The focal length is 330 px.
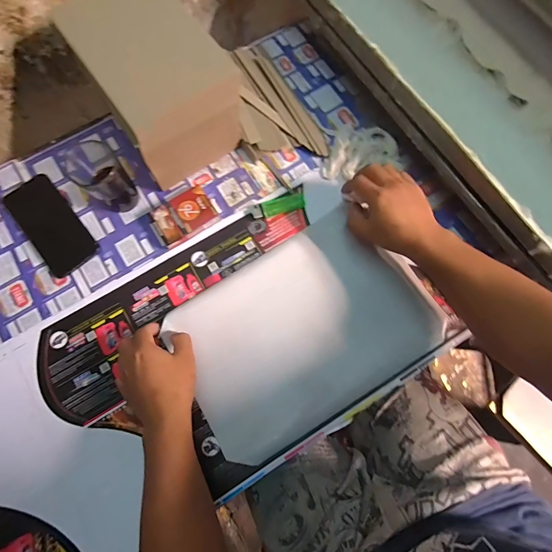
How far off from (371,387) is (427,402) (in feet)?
0.31

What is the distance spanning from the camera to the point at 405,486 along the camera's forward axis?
0.43 metres

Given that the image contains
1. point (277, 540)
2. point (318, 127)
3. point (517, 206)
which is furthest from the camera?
point (318, 127)

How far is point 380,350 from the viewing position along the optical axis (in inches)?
18.40

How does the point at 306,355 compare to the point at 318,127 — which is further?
the point at 318,127

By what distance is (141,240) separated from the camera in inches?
19.86

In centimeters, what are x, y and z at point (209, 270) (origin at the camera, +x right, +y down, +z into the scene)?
(-9.8, -0.8, 49.2)

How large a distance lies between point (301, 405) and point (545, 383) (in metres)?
0.27

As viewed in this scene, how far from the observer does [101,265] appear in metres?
0.50

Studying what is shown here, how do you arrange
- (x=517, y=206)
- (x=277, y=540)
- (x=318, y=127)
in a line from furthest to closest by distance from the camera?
(x=318, y=127), (x=277, y=540), (x=517, y=206)

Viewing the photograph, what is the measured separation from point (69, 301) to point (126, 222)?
0.461 ft

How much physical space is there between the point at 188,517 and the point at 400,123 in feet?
1.81

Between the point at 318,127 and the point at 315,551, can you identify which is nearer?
the point at 315,551

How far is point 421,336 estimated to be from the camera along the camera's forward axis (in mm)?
462

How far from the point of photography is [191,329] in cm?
45.6

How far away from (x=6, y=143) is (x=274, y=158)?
47.7cm

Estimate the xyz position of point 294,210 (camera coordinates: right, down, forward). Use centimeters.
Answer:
(2.8, -10.0, 51.2)

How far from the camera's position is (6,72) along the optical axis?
51.0 centimetres

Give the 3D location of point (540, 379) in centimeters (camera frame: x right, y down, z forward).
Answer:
(26.8, 10.5, 33.8)

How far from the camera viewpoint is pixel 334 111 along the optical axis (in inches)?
22.01

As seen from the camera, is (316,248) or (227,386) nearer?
(227,386)

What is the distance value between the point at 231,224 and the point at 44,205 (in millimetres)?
285

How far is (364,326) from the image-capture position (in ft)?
1.56
